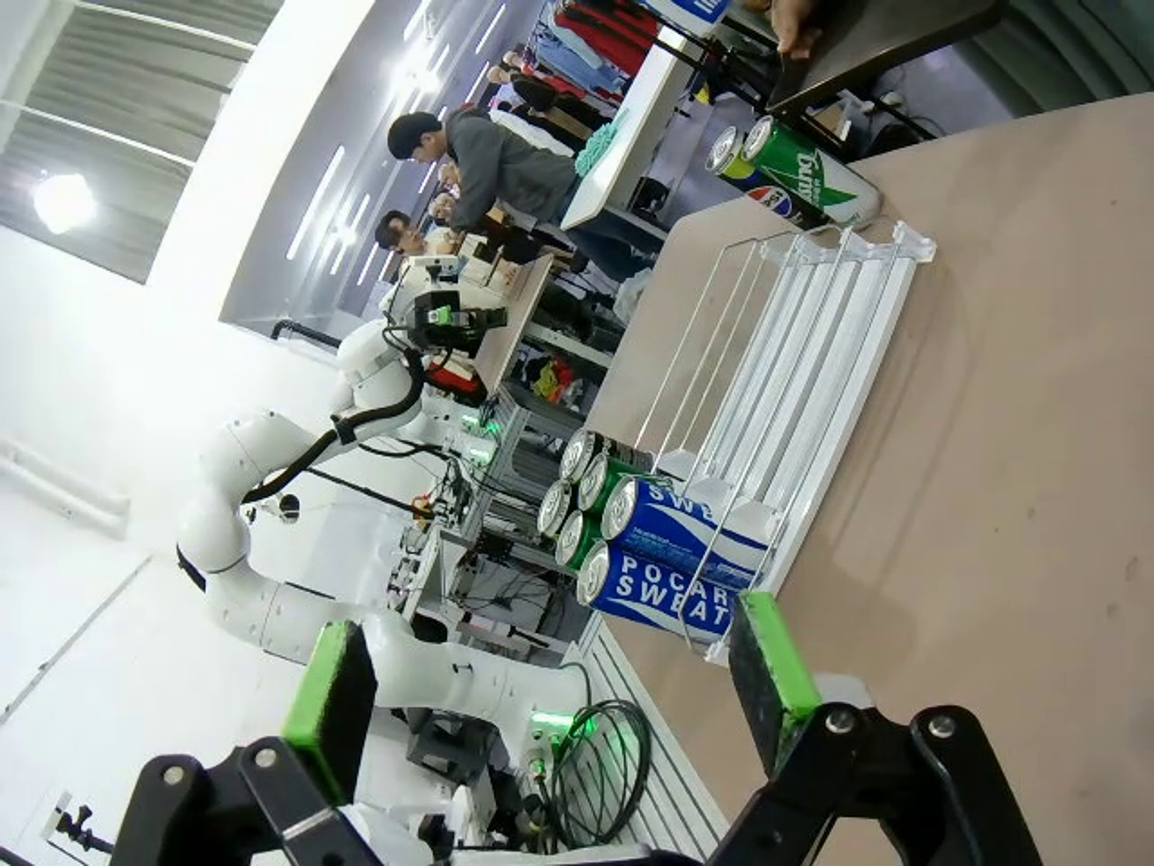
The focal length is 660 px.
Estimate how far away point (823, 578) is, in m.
0.458
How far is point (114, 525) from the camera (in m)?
3.792
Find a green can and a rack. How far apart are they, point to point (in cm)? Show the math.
Green can: at (579, 536), depth: about 55.2 cm
Rack: at (763, 464), depth: about 57.7 cm
Difference across the image: about 17.6 cm
Depth difference = 57.7 - 55.2 = 2.5 cm
Distance = sqrt(difference across the image^2 + depth difference^2) = sqrt(17.6^2 + 2.5^2) = 17.8 cm
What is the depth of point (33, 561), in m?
3.156
